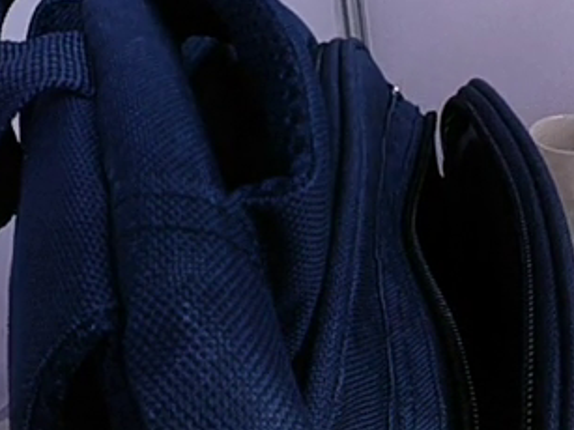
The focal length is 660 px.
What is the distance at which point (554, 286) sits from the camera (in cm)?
11.7

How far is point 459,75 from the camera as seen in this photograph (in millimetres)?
845

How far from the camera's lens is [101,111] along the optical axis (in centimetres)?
9.2

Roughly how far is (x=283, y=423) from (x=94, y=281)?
0.03 metres

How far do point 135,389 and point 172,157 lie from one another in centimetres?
3.1

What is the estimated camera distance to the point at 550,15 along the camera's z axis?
0.72 meters

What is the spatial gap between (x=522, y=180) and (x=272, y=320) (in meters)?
0.08

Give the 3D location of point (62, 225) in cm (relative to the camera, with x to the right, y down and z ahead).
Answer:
(-2.8, 0.2, 7.9)

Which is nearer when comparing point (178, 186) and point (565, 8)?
point (178, 186)

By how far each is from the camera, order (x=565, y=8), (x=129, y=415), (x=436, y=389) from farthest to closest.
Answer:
(x=565, y=8), (x=436, y=389), (x=129, y=415)

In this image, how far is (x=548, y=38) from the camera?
0.73 meters

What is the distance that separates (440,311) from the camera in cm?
13.2

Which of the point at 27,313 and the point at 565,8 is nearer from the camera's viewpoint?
the point at 27,313

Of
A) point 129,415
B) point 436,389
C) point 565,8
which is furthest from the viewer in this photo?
point 565,8

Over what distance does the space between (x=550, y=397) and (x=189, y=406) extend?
0.07 m

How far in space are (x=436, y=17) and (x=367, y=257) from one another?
30.21 inches

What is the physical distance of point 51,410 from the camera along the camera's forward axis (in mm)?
72

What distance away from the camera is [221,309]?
71 millimetres

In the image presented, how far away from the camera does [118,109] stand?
90mm

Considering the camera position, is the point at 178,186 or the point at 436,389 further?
the point at 436,389

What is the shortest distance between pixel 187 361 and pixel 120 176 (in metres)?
0.03

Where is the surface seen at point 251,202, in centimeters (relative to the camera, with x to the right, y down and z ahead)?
(-0.5, -0.2, 8.7)

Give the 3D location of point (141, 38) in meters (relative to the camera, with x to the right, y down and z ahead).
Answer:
(-0.024, -0.029, 0.106)
